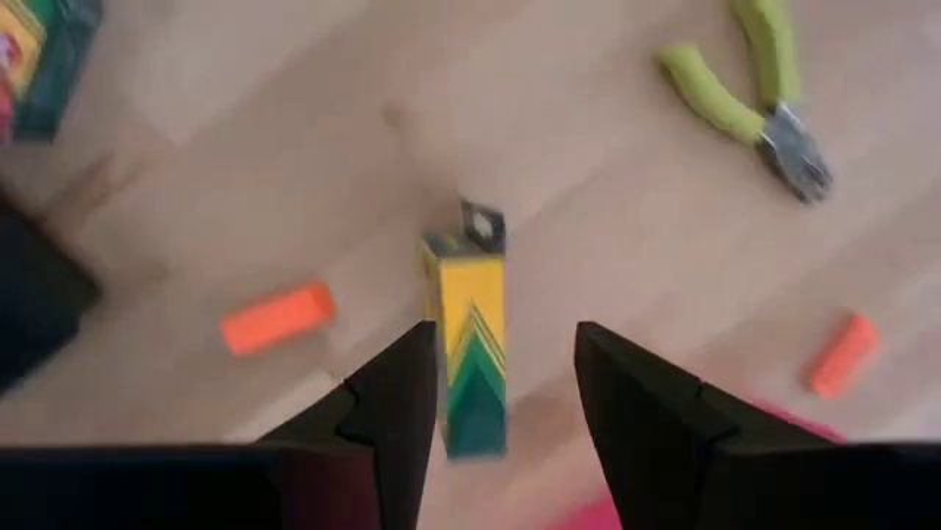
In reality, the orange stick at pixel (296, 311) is 2 centimetres wide.
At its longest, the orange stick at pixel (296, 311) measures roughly 6 centimetres.
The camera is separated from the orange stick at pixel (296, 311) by 26 centimetres.
